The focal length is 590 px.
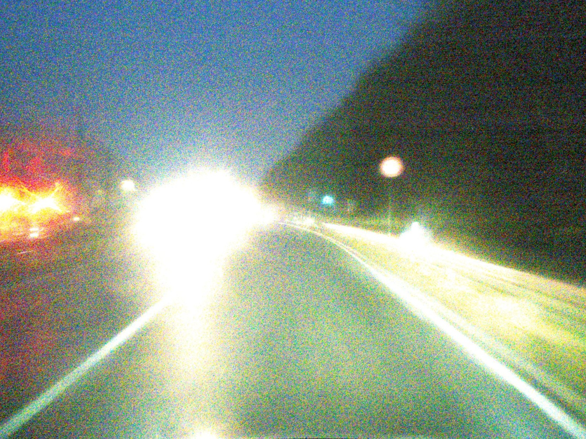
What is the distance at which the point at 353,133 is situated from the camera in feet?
62.5

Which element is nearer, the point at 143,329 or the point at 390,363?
the point at 390,363

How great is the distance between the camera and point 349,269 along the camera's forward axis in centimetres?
1922

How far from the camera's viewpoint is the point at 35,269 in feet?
57.3

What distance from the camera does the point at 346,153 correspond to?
19185mm

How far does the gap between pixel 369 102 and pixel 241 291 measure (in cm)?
938

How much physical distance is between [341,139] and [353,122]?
65cm

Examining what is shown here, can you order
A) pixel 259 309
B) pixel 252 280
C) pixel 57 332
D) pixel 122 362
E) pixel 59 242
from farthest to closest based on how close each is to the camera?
pixel 59 242
pixel 252 280
pixel 259 309
pixel 57 332
pixel 122 362

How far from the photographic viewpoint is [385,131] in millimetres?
18973

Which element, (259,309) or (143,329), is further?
(259,309)

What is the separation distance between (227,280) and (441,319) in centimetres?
631

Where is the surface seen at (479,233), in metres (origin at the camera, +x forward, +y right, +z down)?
(21.39, 6.85, 0.49)

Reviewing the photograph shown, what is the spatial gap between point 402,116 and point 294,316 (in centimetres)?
1167

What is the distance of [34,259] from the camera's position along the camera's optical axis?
704 inches

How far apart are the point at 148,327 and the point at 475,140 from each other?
16.6m

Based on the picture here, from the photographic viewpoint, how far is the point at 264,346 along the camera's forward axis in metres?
6.82

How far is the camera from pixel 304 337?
738 cm

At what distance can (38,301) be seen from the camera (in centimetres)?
1088

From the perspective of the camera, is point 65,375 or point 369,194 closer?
point 65,375

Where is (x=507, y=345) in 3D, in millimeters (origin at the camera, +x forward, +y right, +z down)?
(6649, 2444, 1376)

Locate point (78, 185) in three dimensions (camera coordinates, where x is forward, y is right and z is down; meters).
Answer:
(49.58, -17.71, -2.69)

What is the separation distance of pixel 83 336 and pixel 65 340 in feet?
1.10

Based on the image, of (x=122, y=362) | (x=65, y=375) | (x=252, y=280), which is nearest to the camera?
(x=65, y=375)
